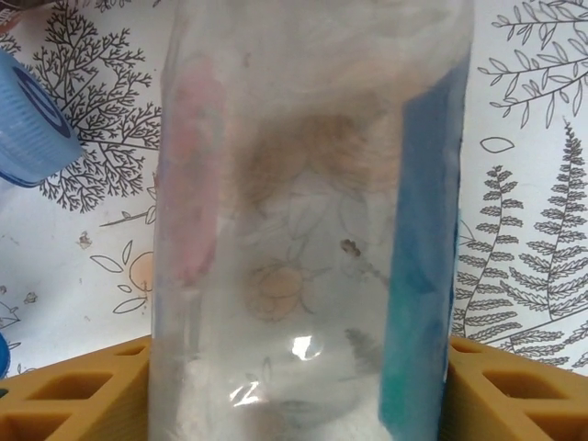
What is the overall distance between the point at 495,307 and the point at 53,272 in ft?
0.443

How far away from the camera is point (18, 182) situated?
90 mm

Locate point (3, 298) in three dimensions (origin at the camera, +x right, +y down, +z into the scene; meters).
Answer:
(-0.092, 0.025, 0.113)

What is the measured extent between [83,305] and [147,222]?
0.034 m

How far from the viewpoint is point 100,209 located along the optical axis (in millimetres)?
109

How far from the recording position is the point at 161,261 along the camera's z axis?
0.100 metres

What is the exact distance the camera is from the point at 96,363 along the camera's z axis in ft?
0.243

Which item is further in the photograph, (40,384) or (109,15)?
(109,15)

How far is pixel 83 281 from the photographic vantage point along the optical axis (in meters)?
0.111

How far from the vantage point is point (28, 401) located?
61 mm

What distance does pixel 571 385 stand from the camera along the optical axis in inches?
2.56

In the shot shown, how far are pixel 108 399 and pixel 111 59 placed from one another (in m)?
0.092

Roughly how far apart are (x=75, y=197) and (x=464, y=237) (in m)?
0.117

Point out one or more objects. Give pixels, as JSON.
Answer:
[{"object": "clear bottle", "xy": [312, 184]}]

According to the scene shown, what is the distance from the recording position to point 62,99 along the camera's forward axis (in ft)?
0.350

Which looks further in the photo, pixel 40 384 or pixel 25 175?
pixel 25 175

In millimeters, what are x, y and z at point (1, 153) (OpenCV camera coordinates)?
(-67, -15, 82)

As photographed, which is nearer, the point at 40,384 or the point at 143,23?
the point at 40,384
